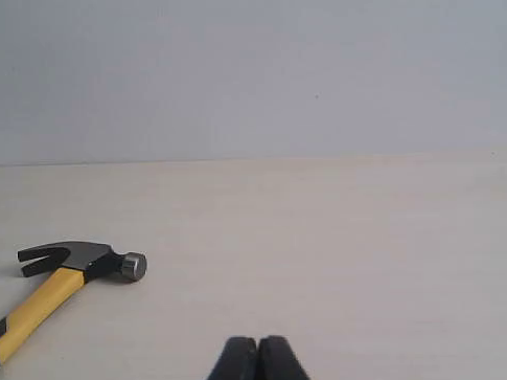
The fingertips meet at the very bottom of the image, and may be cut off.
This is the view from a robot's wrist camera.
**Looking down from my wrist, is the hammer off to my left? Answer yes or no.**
Yes

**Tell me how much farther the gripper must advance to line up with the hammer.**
Roughly 31.3 cm

